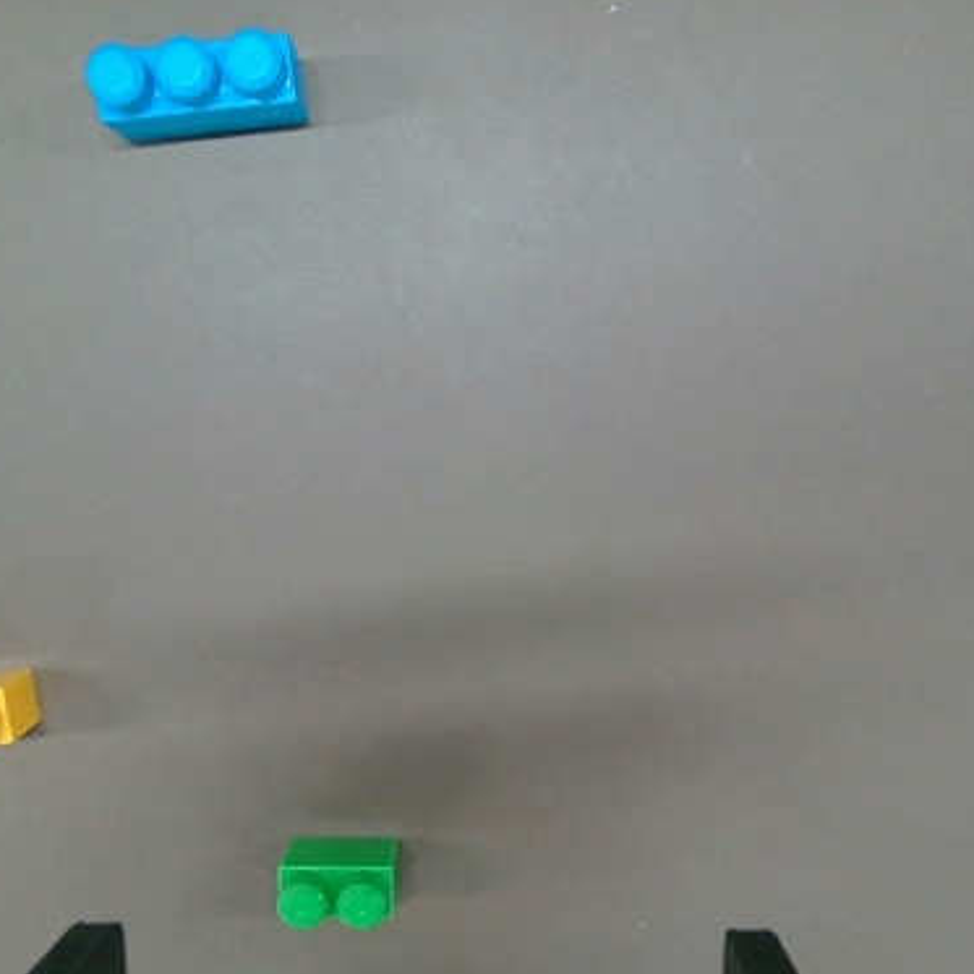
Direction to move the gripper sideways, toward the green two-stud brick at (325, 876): left.
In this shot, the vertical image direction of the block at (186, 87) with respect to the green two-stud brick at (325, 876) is up.
